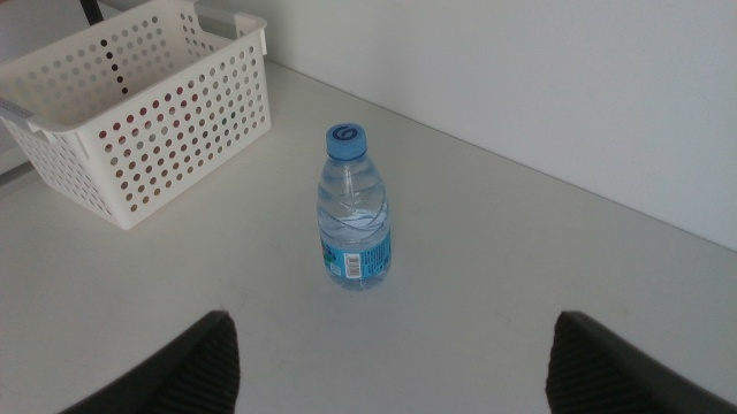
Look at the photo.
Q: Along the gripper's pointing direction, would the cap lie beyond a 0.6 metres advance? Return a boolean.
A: False
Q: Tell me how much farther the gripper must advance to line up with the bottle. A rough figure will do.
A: Roughly 0.30 metres
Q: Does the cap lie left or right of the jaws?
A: Left
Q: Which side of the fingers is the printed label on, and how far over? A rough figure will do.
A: 0.02 metres left
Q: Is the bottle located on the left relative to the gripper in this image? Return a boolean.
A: True
